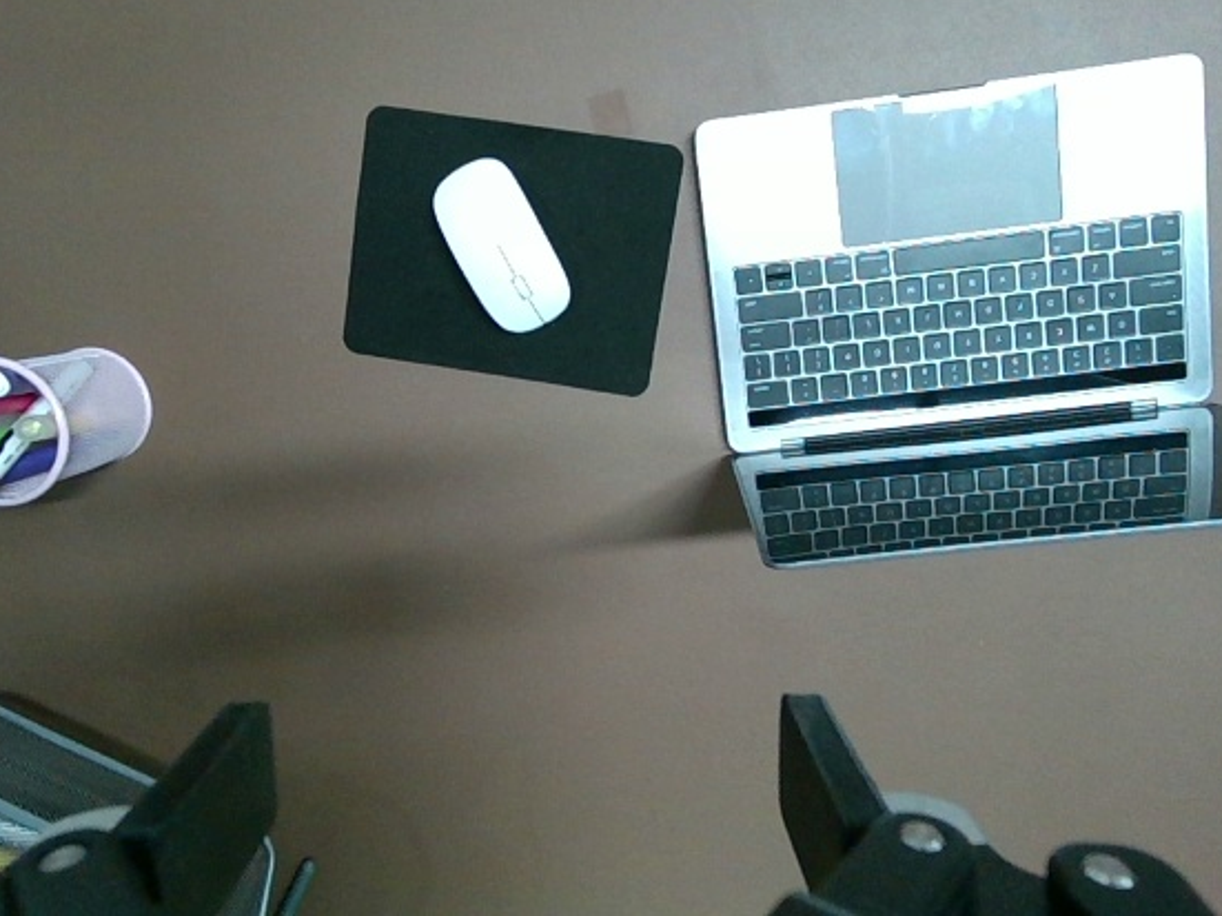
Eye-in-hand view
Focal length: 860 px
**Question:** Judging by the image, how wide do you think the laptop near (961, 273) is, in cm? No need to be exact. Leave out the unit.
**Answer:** 30

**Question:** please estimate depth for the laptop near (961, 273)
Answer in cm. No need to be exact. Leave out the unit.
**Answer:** 53

